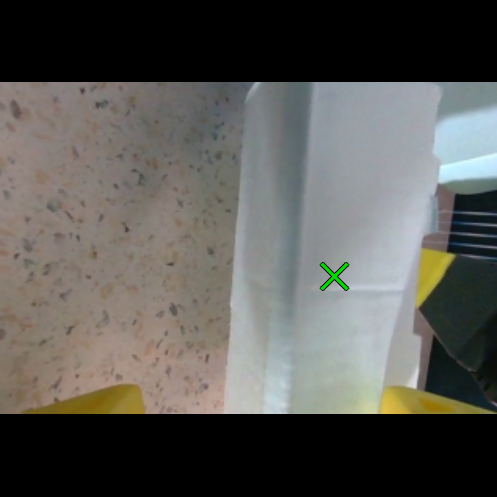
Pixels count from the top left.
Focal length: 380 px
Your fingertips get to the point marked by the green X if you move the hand 1.7 centimeters to the right, 3.0 centimeters up and 1.1 centimeters forward.
